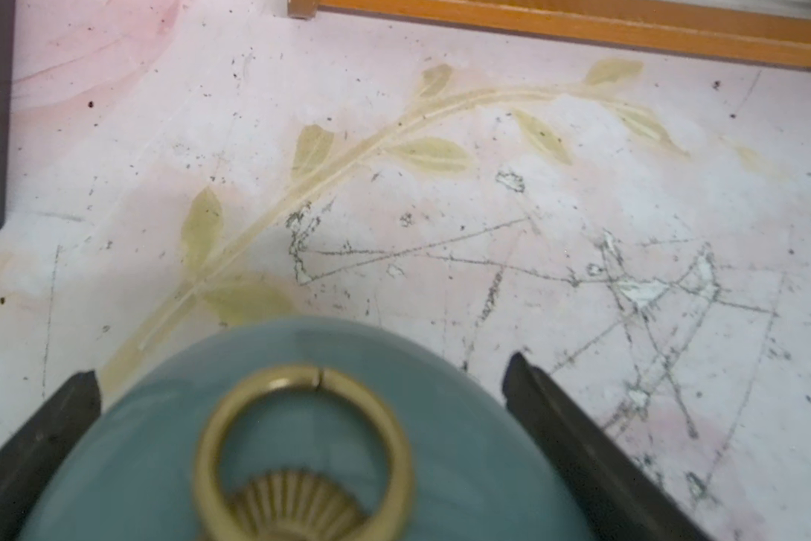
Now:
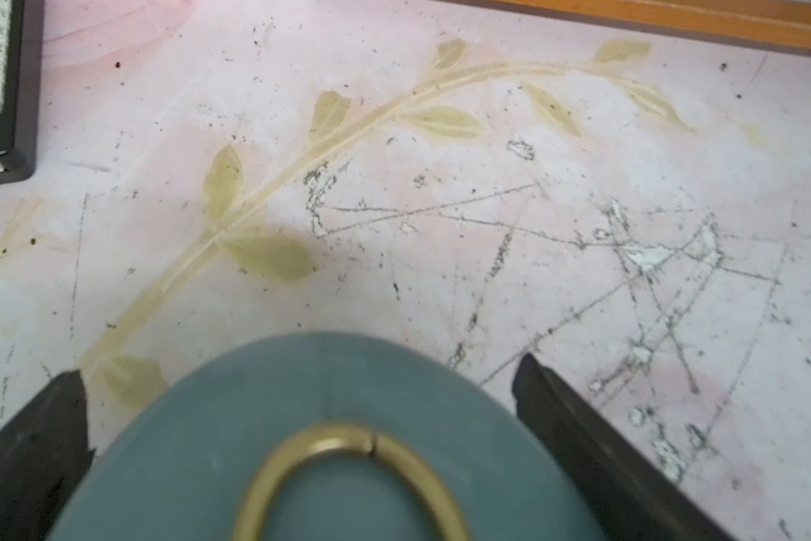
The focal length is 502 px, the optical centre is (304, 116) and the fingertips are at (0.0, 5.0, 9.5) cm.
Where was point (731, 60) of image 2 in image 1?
[724, 78]
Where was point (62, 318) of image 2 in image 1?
[34, 384]
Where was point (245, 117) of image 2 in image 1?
[225, 156]
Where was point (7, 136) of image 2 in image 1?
out of view
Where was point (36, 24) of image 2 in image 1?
[4, 63]
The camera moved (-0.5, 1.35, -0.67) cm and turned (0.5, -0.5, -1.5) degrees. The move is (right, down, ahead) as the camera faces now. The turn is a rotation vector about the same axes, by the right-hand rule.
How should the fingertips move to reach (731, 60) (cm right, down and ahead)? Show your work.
Match in image 1: (724, 78)
Lens distortion: small
Corrected for the turn = (724, 78) rotated by (-0.5, 0.5, 1.5) degrees = (732, 93)
Parallax in y = 93 - 60 = 33 px
Pixels from centre = 93 - 116 = -23 px
Depth = (focal length · move down - pixels from centre · move ahead) / parallax = (502 · 1.35 - (-23) · (-0.67)) / 33 = (677.7 - 15.41) / 33 = 662.29 / 33 = 20.1 cm
Right of the camera ≈ 17.2 cm
Down from the camera ≈ -2.1 cm
Offset = (right, down, depth) - fingertips = (17.2, -2.1, 20.1) - (0.0, 5.0, 9.5) = (17.2, -7.1, 10.6) cm
Would the fingertips close on that exact spot? no
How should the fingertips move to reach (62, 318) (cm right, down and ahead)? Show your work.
Match in image 1: (34, 384)
Lens distortion: small
Corrected for the turn = (34, 384) rotated by (-0.5, 0.5, 1.5) degrees = (31, 381)
Parallax in y = 381 - 318 = 63 px
Pixels from centre = 381 - 116 = 265 px
Depth = (focal length · move down - pixels from centre · move ahead) / parallax = (502 · 1.35 - 265 · (-0.67)) / 63 = (677.7 - (-177.55)) / 63 = 855.25 / 63 = 13.6 cm
Right of the camera ≈ -6.5 cm
Down from the camera ≈ 5.1 cm
Offset = (right, down, depth) - fingertips = (-6.5, 5.1, 13.6) - (0.0, 5.0, 9.5) = (-6.5, 0.1, 4.1) cm
Would the fingertips close on that exact spot? no
